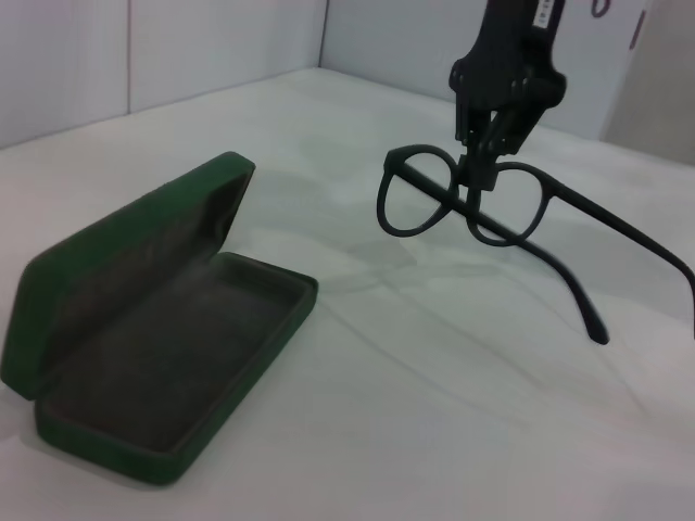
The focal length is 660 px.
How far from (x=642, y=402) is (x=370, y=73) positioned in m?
0.663

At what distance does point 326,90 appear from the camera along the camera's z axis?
831 mm

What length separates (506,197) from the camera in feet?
1.967

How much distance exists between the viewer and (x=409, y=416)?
0.313m

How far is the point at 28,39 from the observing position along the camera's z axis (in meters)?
0.485

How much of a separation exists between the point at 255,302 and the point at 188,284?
0.037 meters

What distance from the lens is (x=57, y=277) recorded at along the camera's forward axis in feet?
0.750

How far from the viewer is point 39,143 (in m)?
0.520

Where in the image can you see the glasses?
(510, 207)

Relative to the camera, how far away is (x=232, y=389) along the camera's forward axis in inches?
11.68

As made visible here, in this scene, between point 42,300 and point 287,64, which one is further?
point 287,64

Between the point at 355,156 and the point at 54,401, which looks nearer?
the point at 54,401

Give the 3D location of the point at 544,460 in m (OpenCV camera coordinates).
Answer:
(0.092, 0.089, 0.302)

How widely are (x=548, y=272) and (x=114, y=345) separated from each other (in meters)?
0.306

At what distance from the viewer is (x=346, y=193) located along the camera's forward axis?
1.781ft

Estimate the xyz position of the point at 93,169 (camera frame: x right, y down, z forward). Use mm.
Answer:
(-184, -70, 499)

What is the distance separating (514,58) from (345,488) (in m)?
0.257

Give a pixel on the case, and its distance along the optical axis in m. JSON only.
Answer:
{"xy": [153, 359], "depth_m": 0.307}

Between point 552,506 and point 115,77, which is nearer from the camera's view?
point 552,506
